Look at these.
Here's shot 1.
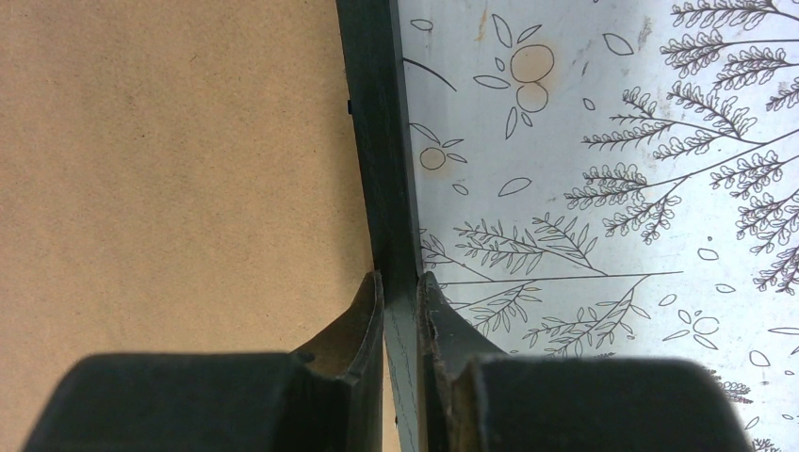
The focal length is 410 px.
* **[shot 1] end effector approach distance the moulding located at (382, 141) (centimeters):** 2.0
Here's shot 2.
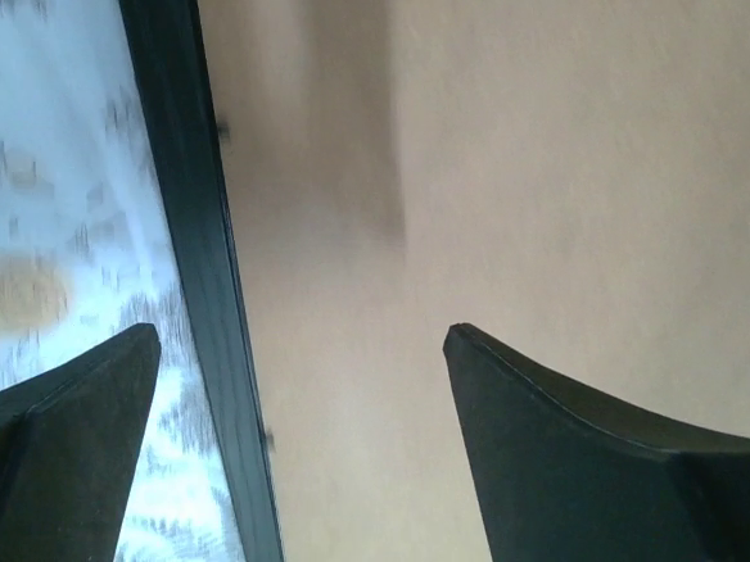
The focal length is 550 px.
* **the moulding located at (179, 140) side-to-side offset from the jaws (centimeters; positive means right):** -3.5
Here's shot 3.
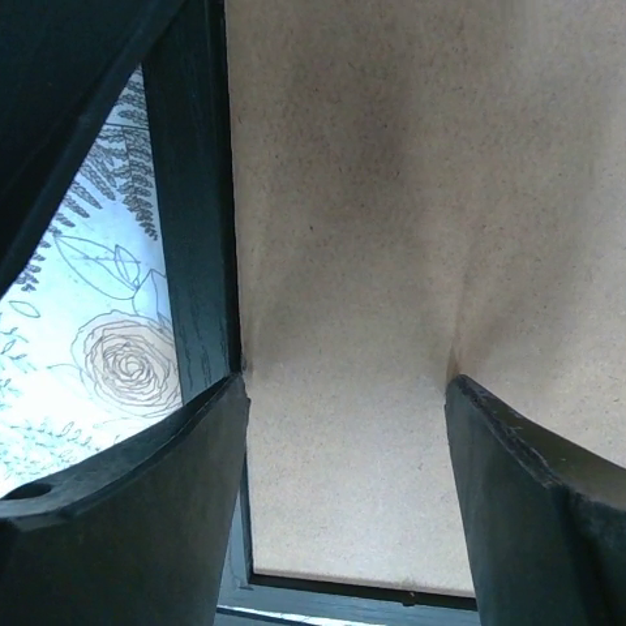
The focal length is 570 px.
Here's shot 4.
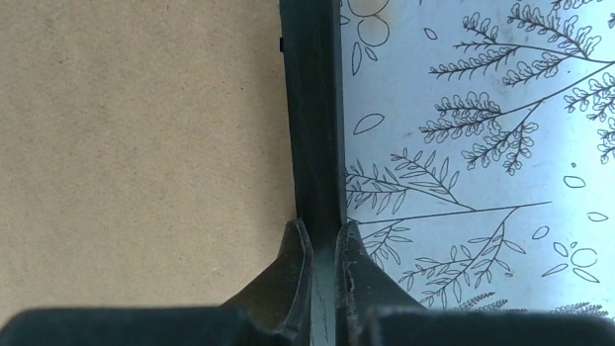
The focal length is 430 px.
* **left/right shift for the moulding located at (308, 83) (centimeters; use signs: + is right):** -0.5
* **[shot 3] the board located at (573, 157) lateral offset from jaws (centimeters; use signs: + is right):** 4.9
